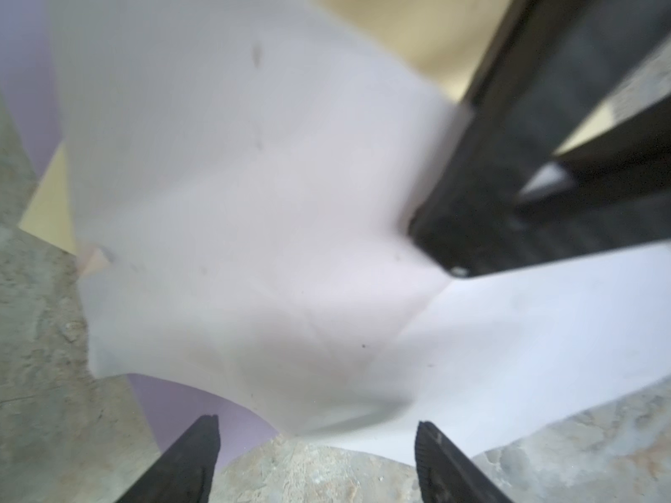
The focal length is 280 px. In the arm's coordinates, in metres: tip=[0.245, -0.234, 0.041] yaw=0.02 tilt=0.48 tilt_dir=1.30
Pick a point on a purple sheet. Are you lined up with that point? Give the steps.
Purple sheet: pixel (10, 27)
Going straight down, the gripper lands at: (302, 383)
Gap right in the picture: about -0.113 m
Gap up in the picture: about 0.138 m
Picture right, in the arm's axes = (cos(yaw), sin(yaw)) = (cos(0.02), sin(0.02)) = (1.000, 0.020)
Picture up, in the arm's axes = (-sin(yaw), cos(yaw)) = (-0.020, 1.000)
Move = gap right * picture right + gap up * picture up = -0.113 * (1.000, 0.020) + 0.138 * (-0.020, 1.000) = (-0.116, 0.136) m
Target = tip + move = (0.245, -0.234) + (-0.116, 0.136) = (0.129, -0.098) m
Distance to move = sqrt((-0.116)^2 + 0.136^2) = 0.179 m
Lined up (within 0.02 m)? 0.179 >= 0.02, so no
